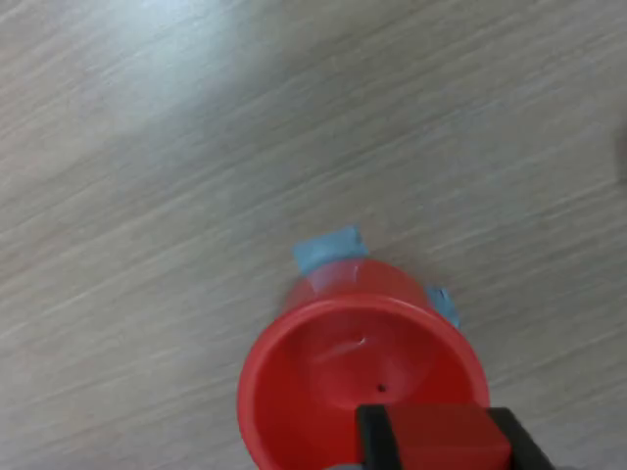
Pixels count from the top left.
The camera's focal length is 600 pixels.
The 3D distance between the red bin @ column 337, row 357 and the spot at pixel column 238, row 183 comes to 9.8cm.
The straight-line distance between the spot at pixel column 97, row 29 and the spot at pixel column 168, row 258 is 10.9cm.
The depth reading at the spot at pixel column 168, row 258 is 29.5cm.
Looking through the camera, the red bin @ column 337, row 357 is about 29.5cm away.
